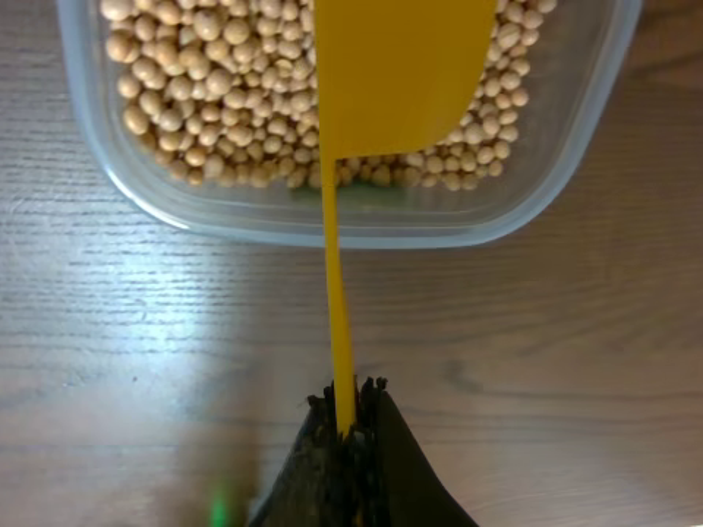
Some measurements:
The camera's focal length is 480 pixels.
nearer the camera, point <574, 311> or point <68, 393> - Point <68, 393>.
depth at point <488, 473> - 39 centimetres.
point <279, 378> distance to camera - 29 centimetres.
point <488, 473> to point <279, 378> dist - 22 centimetres.
